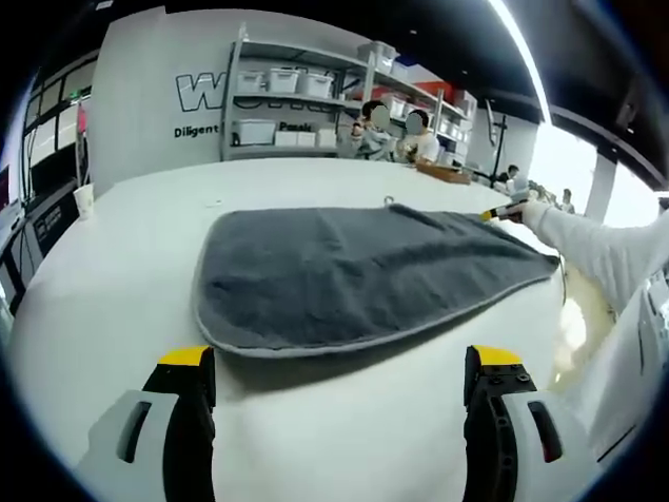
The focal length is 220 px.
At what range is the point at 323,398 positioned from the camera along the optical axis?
0.438ft

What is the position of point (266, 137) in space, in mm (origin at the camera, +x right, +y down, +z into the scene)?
(-727, -1195, 2069)

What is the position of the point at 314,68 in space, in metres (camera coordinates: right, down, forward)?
(-0.270, -2.357, 2.163)

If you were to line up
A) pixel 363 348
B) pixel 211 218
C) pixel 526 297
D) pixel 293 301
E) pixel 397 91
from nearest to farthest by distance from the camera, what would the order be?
pixel 363 348 → pixel 293 301 → pixel 526 297 → pixel 211 218 → pixel 397 91

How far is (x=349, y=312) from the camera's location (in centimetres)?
20.2

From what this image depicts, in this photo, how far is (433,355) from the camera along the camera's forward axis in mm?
171

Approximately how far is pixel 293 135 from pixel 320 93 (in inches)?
21.82

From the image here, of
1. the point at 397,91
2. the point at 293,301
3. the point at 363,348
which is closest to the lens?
the point at 363,348

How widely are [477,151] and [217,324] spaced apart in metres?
6.455

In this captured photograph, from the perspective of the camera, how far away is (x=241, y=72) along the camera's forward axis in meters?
1.469

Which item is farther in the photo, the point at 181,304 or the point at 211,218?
the point at 211,218

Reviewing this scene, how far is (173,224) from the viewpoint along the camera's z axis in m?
0.327

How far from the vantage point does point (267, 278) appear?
0.231 metres

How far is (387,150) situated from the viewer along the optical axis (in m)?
1.658

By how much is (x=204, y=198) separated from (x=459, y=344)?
54.2 cm

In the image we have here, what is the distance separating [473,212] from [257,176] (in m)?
0.709

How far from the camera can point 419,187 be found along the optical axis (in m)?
0.808

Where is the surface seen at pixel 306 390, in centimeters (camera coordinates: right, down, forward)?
(-2.1, 10.0, 13.7)

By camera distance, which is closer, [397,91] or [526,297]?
[526,297]

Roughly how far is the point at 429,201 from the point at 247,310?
0.605m

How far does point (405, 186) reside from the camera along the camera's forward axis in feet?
2.531

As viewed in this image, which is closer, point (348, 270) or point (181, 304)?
point (181, 304)

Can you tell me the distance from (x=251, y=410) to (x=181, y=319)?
0.368ft
